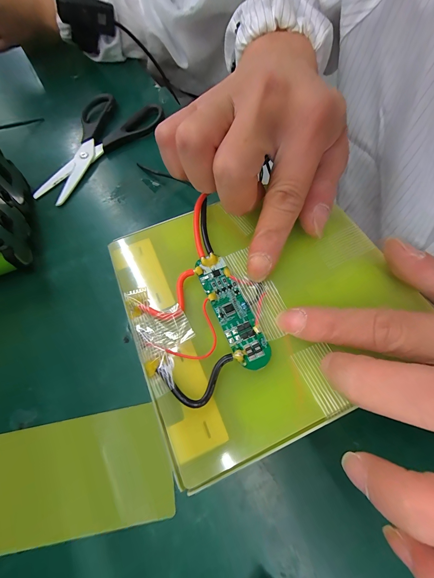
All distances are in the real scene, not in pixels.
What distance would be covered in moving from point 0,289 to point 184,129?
22.5 cm

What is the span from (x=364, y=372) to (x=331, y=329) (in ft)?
0.10

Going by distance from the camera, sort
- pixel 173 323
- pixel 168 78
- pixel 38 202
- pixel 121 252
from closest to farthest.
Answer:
pixel 173 323 < pixel 121 252 < pixel 38 202 < pixel 168 78

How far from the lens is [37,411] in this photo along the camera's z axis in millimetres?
188

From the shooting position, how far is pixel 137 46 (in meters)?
0.39

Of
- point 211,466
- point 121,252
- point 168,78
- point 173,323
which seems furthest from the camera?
point 168,78

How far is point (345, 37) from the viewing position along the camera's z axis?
192 millimetres

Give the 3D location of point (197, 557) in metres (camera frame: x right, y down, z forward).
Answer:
(-0.011, 0.154, 0.147)

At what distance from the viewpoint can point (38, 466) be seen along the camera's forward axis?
0.566ft

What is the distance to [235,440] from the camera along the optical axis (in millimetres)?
110

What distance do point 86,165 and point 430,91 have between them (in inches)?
12.59

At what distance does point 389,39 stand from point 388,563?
325mm

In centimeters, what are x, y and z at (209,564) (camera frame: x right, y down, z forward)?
(-0.4, 15.7, 14.6)

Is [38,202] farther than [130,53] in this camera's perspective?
No

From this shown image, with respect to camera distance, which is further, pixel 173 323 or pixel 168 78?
pixel 168 78

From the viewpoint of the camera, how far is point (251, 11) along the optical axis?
0.19 metres

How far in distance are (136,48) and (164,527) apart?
575mm

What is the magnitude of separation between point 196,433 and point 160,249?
102mm

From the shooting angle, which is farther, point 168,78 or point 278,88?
point 168,78

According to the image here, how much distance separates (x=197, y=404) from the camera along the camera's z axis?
4.40 inches

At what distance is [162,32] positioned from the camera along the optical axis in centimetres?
37.4

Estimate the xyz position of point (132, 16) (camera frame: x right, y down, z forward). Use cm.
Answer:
(-12.3, -39.6, 37.3)

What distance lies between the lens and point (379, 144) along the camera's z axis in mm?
210
